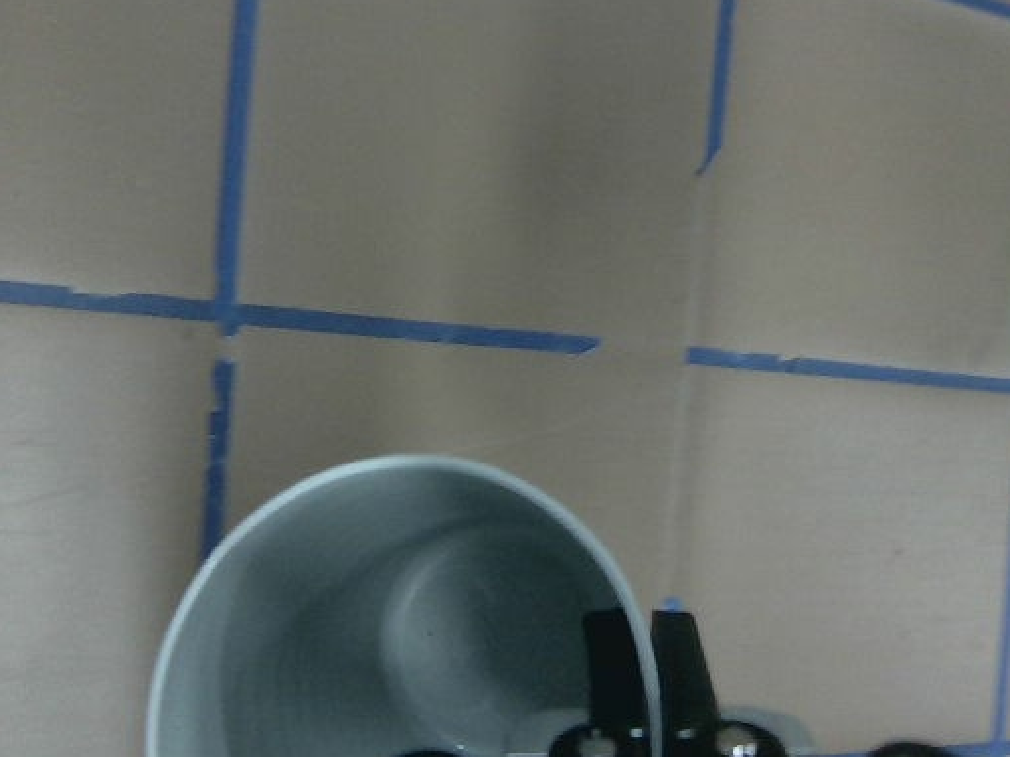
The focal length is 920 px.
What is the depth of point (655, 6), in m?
0.486
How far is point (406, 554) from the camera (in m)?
0.199
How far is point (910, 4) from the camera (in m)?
0.543
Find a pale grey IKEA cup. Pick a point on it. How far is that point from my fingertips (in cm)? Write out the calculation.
Where the fingertips would meet: pixel (640, 668), depth ≈ 16.0 cm
Pale grey IKEA cup: pixel (394, 607), depth ≈ 20.3 cm
Forward = object depth - fingertip depth = 20.3 - 16.0 = 4.3 cm
Right of the fingertips ≈ -5.1 cm
Down from the fingertips ≈ 0.2 cm
Total distance = √(forward² + right² + down²) = √(4.3² + (-5.1)² + 0.2²) = 6.7 cm
